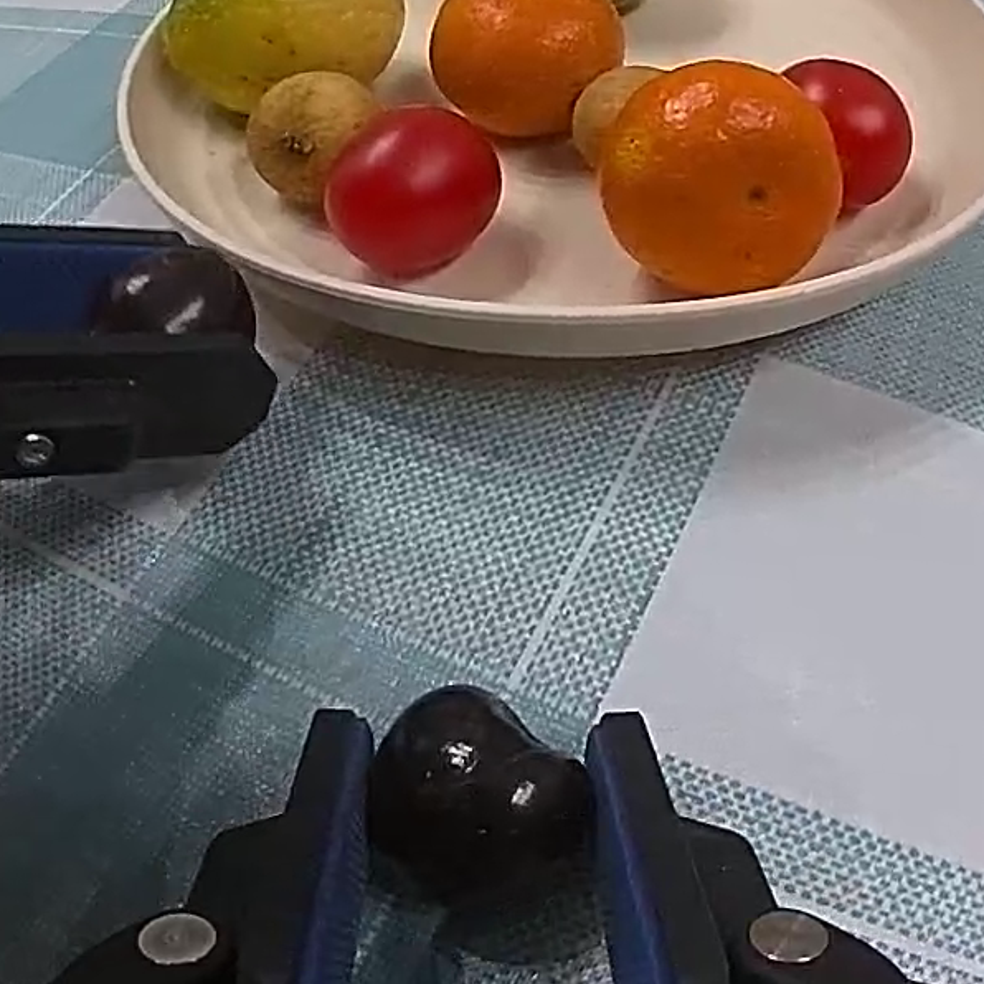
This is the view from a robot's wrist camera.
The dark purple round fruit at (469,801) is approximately 1 inch in width.
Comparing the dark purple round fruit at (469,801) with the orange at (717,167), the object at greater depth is the orange.
